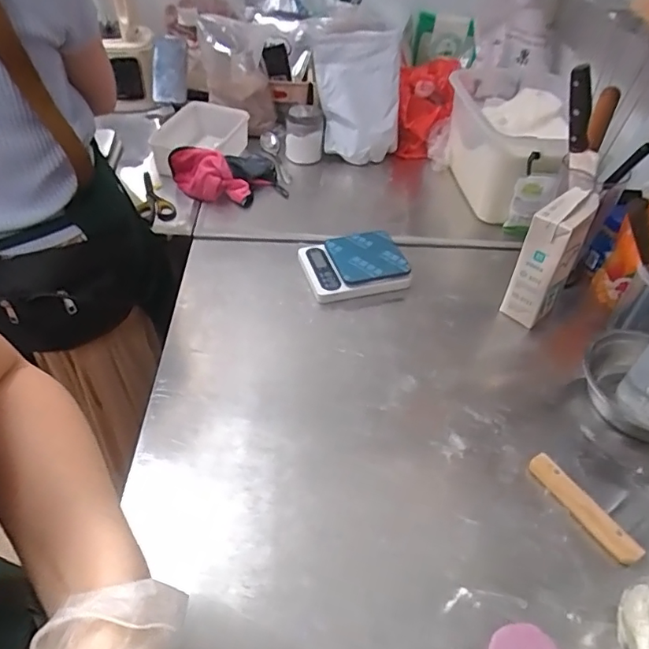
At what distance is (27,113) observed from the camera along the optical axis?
2.111 feet

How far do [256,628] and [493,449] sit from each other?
36.5cm

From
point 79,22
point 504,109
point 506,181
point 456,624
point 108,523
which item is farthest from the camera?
point 504,109

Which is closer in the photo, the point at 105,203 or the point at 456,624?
the point at 456,624

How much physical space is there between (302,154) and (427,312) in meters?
0.53

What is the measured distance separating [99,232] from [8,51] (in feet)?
0.89

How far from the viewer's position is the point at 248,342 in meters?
0.81

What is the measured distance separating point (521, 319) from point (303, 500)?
46.4cm

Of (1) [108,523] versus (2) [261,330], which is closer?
(1) [108,523]

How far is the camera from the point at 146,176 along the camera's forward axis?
111.4 cm

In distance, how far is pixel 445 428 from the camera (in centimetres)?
70.6

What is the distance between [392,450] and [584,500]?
9.33 inches

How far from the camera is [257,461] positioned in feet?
2.16

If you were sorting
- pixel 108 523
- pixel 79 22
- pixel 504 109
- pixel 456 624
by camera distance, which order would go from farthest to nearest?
pixel 504 109
pixel 79 22
pixel 456 624
pixel 108 523

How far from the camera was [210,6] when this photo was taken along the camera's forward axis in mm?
1275

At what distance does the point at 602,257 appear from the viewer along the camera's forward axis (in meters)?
0.90

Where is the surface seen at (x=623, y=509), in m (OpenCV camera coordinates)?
(0.469, 0.290, 0.811)

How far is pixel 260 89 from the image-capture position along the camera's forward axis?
1247mm

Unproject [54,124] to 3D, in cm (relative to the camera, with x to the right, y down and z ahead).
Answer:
(-34.6, -25.7, 66.4)

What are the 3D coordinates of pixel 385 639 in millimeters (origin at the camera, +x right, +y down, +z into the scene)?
(62, 320, 526)

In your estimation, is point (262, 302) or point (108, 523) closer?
point (108, 523)

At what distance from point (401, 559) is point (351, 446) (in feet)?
0.50

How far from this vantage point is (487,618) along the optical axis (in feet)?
1.77
